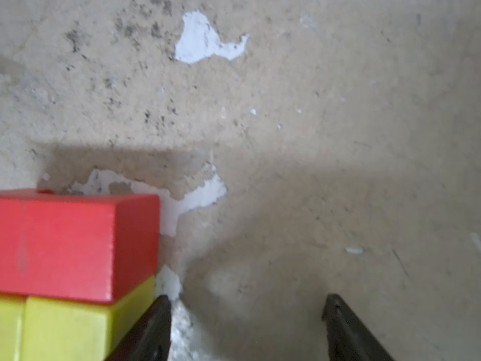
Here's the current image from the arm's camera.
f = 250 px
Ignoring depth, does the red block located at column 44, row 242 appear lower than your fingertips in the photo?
no
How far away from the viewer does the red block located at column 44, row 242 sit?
8.1 centimeters
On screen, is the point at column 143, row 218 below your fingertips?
no
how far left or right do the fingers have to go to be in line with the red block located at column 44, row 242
left: 6.4 centimeters
